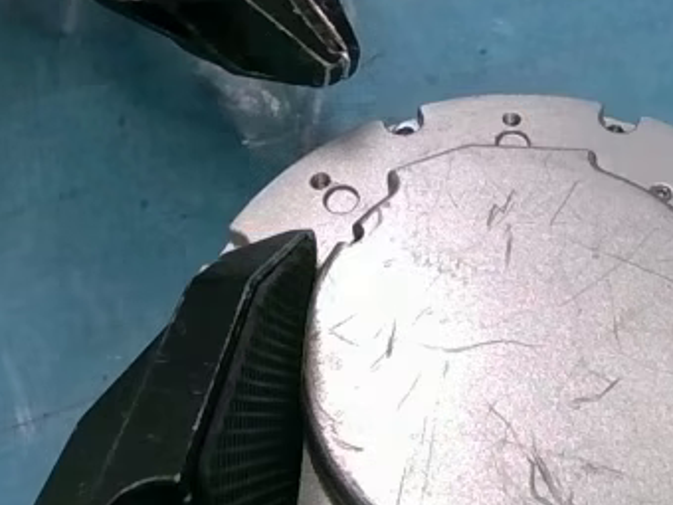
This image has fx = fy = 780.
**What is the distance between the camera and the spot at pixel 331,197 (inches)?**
4.3 inches

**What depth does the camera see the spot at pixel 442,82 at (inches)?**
6.9 inches

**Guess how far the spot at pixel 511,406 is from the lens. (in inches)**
3.3 inches

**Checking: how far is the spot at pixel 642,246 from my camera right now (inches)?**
3.7 inches

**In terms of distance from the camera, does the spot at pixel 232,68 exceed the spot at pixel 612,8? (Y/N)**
N

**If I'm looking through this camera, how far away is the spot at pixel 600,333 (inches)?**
3.4 inches

